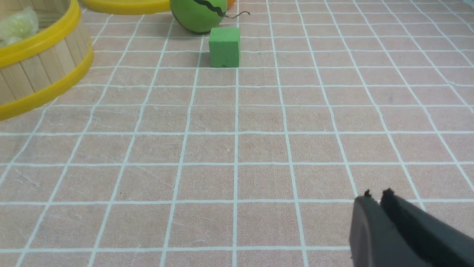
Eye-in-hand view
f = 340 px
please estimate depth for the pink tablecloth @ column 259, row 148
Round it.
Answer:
31cm.
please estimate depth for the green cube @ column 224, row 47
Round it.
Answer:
39cm.
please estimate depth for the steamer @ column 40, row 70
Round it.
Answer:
33cm.
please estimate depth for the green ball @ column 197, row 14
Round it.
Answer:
43cm.
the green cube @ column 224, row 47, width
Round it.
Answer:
4cm.
